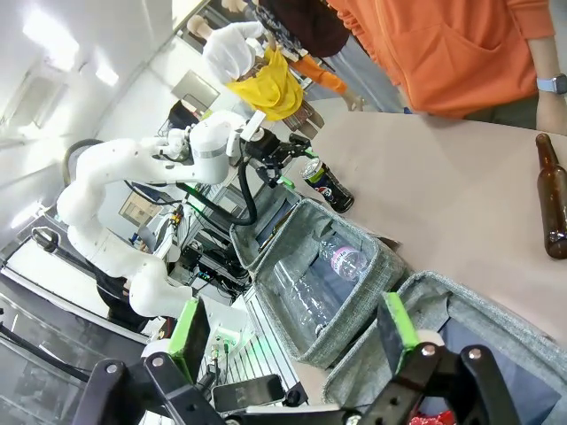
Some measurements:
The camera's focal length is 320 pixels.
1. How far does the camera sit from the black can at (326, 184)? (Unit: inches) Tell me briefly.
The black can at (326, 184) sits 27.1 inches from the camera.
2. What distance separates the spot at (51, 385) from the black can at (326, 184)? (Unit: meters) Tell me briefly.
The 3D distance between the spot at (51, 385) and the black can at (326, 184) comes to 3.570 meters.
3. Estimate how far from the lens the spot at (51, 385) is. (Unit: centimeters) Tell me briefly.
The range from the camera to the spot at (51, 385) is 242.2 centimeters.
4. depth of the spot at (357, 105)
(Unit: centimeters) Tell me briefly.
The estimated depth of the spot at (357, 105) from the camera is 264.9 centimeters.
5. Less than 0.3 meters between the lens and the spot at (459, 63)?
Nope.
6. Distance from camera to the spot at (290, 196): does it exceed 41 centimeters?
Yep.
